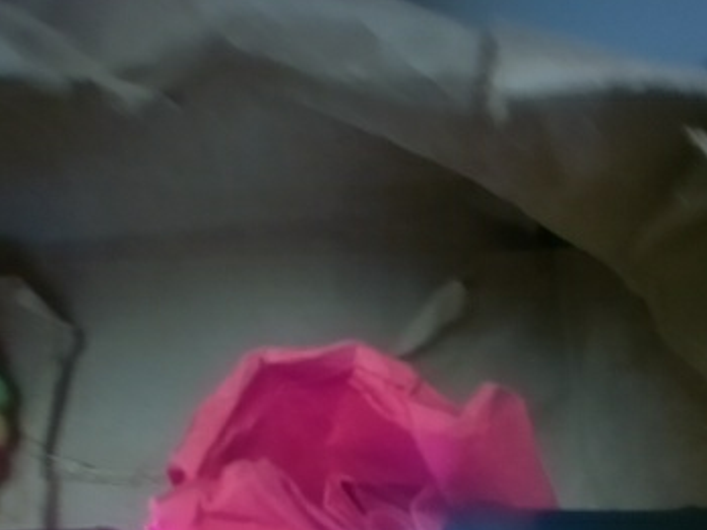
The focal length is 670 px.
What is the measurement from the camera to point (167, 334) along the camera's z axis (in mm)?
196

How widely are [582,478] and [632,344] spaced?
45 mm

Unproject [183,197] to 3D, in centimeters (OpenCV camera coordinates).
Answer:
(-4.8, -2.0, 18.9)

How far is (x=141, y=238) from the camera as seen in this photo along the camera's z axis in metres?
0.202

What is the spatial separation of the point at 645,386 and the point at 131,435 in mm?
155

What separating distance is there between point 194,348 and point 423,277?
0.239 feet

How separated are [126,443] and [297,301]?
2.60 inches

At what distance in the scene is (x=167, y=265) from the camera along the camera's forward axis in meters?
0.202

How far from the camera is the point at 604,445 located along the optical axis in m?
0.203

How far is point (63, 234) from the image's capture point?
0.198m

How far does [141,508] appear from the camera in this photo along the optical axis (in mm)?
180

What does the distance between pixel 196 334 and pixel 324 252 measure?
46 mm

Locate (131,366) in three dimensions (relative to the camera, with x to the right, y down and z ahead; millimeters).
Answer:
(-65, 30, 192)

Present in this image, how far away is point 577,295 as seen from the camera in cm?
21.8

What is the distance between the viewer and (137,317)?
0.645ft

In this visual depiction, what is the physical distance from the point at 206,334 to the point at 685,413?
5.75 inches

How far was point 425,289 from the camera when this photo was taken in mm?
209

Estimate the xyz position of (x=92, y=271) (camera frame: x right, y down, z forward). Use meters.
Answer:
(-0.079, 0.001, 0.199)
